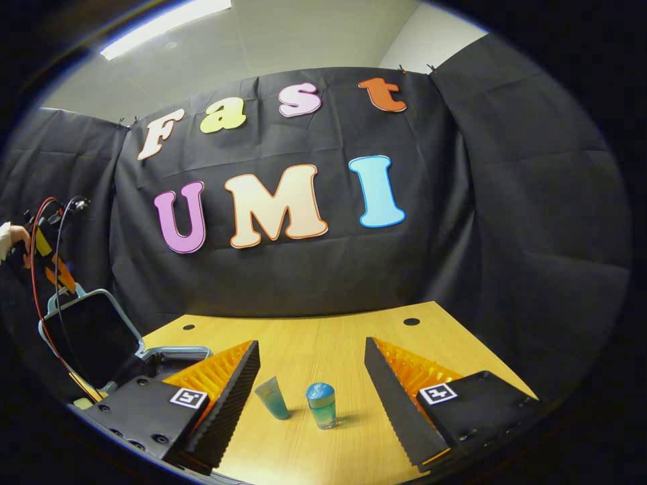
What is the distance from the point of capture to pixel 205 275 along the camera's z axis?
2.789 ft

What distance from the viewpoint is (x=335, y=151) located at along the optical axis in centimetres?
87.8

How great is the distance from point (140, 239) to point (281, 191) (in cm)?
84.6

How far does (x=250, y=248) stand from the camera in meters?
0.838

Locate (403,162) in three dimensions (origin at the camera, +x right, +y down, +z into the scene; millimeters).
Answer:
(353, -397, 849)

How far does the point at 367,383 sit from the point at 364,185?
767mm

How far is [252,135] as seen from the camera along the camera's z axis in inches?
35.73

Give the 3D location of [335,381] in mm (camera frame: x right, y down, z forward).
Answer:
(35, 370, 413)

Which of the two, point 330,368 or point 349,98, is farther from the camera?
point 349,98

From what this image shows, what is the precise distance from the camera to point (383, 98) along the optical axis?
933 millimetres

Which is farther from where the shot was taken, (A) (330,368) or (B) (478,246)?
(B) (478,246)

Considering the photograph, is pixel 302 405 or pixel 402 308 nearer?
pixel 302 405

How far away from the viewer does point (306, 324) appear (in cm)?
76.5

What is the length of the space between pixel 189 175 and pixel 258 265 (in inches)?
24.73

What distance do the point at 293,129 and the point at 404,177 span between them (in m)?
0.571

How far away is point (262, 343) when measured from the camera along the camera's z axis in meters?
0.624

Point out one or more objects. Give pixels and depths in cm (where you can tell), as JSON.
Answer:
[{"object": "teal tube", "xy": [272, 398], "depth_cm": 26.6}, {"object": "blue cap", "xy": [321, 391]}, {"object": "wooden table", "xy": [344, 343], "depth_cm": 59.4}]

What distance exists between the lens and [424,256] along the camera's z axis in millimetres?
813
